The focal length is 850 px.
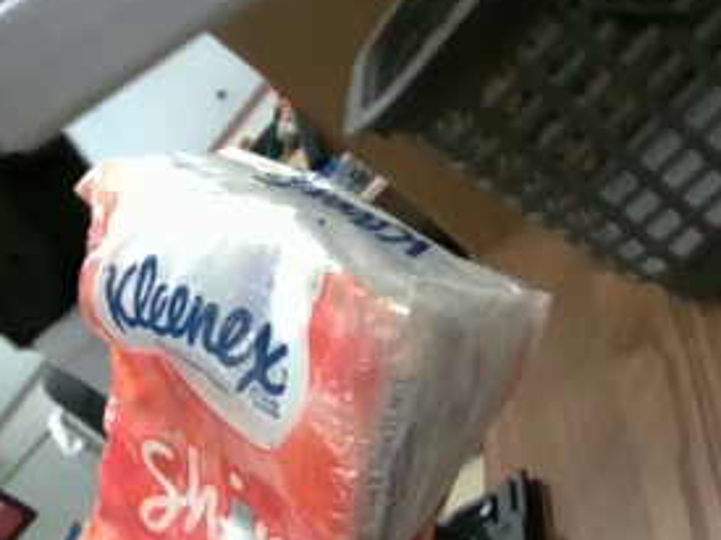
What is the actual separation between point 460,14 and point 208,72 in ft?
10.299

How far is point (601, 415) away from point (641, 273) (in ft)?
0.357

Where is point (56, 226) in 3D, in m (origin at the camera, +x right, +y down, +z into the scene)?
(-0.130, -0.018, 0.362)

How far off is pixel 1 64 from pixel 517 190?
1.116 ft

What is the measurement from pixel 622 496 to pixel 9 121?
0.432 m

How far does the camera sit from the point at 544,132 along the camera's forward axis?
54.4 cm

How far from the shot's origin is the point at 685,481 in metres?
0.520

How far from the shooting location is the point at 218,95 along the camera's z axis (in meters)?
3.524

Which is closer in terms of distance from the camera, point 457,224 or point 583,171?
point 583,171

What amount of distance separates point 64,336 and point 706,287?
44.1 cm

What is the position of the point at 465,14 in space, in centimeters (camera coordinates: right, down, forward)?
(6.0, -14.6, 48.9)

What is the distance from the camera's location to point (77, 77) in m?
0.346

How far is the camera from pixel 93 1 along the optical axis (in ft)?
1.101

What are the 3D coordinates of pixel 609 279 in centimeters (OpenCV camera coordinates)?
(21.5, 0.8, 73.9)

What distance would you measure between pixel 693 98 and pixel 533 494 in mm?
294

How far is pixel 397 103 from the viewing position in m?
0.512

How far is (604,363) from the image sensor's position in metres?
0.664

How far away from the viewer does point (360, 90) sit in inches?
26.52

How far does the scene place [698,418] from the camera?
545mm
